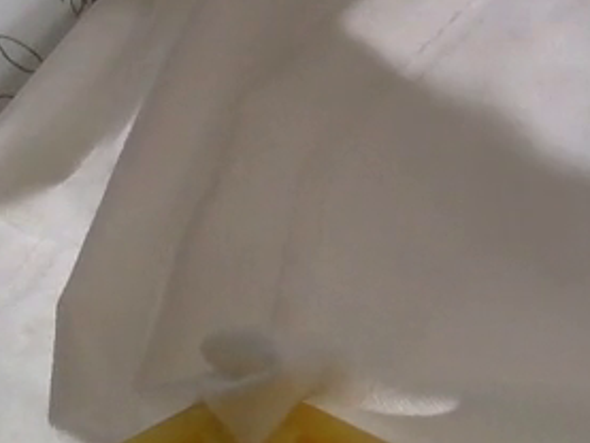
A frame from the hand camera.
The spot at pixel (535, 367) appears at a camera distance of 17.4 cm.
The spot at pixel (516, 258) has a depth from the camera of 16.0 cm.
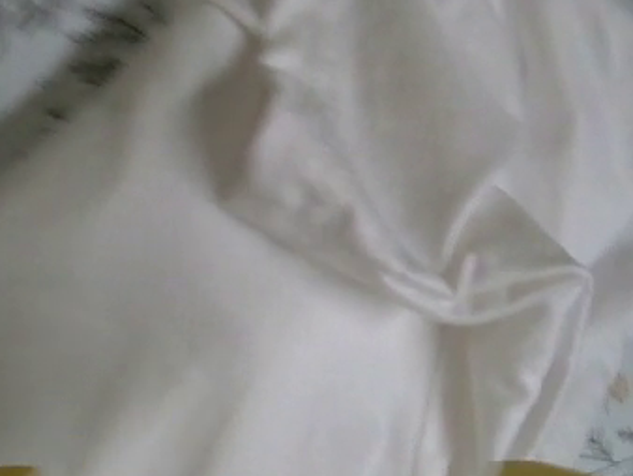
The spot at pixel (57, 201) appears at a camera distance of 15.7 cm.
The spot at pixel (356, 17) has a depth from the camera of 20.7 cm.
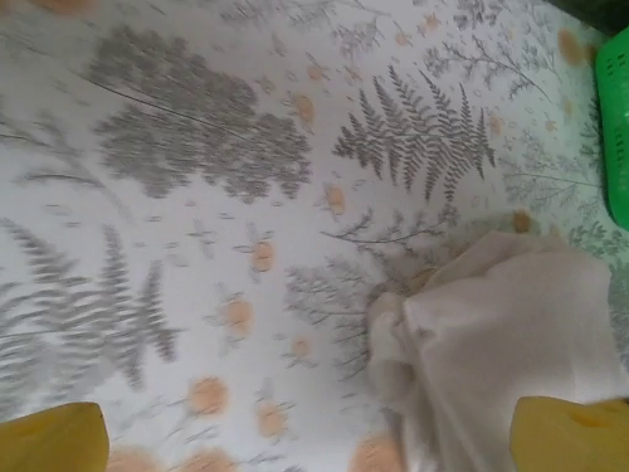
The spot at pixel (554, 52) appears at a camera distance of 47.1 cm.
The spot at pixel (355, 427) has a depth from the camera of 28.2 cm.
